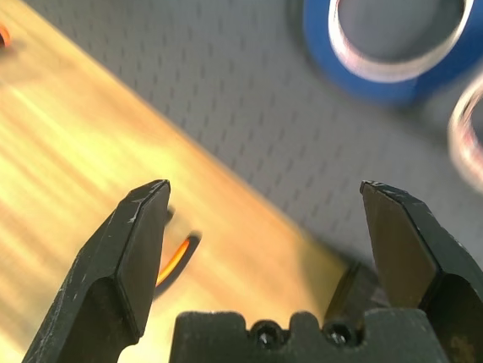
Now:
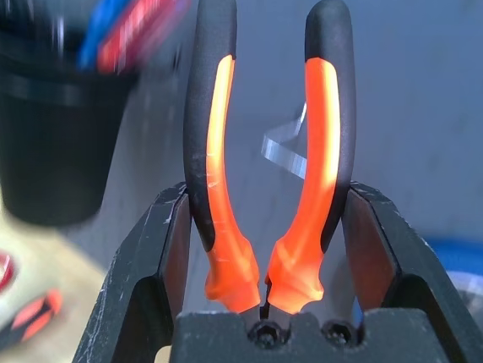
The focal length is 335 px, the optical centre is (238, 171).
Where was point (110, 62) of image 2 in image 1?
out of view
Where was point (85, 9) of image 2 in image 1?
out of view
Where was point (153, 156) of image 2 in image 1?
out of view
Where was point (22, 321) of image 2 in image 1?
out of view
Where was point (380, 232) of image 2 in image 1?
on the gripper
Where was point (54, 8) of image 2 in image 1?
out of view
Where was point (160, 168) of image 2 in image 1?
out of view
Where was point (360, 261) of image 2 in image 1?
on the gripper
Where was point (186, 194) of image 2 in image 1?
on the gripper
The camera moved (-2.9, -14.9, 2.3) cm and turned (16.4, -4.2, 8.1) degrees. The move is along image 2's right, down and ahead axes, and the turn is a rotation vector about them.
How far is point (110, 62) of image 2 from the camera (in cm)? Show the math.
In image 1: out of view, so can't triangulate
Estimated depth ≈ 18.5 cm
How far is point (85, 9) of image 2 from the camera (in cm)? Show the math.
In image 1: out of view, so can't triangulate
Estimated depth ≈ 26.2 cm
